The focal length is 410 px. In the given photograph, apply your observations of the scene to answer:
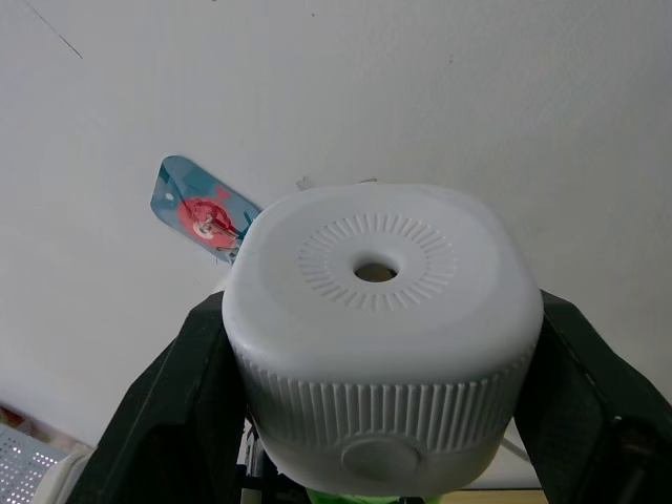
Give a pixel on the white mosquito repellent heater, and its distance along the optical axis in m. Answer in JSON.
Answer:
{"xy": [382, 314], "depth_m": 0.067}

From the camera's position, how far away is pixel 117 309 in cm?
42.2

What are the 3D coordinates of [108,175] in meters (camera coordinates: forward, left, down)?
(0.294, 0.167, -0.056)

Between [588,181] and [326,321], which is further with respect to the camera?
[588,181]

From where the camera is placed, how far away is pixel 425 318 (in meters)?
0.066

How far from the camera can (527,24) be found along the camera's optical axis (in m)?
0.158

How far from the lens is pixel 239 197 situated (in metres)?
0.267

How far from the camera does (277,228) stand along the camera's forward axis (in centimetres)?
8.4

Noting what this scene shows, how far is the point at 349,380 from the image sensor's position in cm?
6.2

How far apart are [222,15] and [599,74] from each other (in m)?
0.169

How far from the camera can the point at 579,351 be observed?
6.6cm

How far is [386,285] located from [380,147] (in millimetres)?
153

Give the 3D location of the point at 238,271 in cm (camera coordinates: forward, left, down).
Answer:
(7.6, 1.8, 0.3)

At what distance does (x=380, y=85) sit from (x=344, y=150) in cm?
4.1

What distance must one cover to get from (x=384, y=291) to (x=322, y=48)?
157 millimetres

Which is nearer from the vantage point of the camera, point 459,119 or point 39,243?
point 459,119

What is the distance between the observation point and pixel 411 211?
0.289 ft

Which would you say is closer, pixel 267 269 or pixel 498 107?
pixel 267 269
